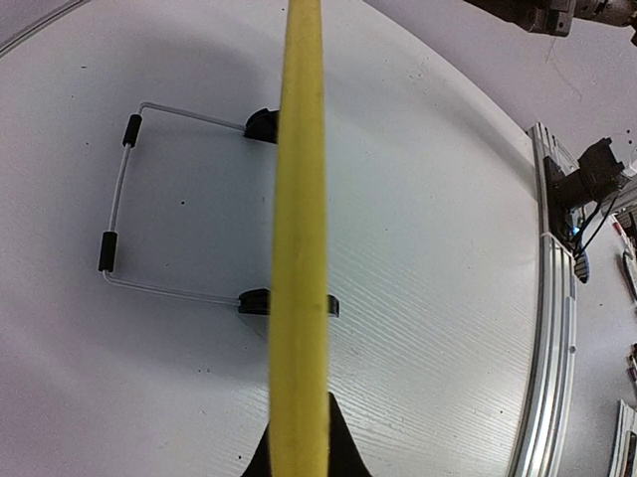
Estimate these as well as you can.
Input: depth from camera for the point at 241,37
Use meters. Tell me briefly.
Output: About 0.351 m from the camera.
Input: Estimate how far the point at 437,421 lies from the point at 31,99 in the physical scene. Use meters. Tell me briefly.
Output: That's roughly 0.481 m.
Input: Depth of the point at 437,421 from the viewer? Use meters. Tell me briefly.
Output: 0.263 m.
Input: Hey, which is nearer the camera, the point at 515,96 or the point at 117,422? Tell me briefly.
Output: Going with the point at 117,422.
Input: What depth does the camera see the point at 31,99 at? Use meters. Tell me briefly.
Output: 0.223 m, roughly.
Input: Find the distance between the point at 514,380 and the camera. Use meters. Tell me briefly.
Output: 0.318 m from the camera.
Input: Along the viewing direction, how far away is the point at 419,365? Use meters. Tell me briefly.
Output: It's about 0.278 m away.
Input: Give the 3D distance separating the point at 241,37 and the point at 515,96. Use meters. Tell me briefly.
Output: Somewhere around 0.540 m.
